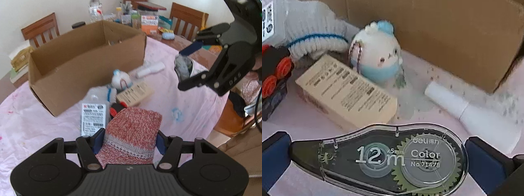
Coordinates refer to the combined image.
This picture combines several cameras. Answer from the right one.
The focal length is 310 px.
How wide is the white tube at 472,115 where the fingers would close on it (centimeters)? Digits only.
2.2
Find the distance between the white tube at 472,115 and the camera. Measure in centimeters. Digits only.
24.9
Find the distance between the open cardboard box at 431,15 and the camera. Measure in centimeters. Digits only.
25.2
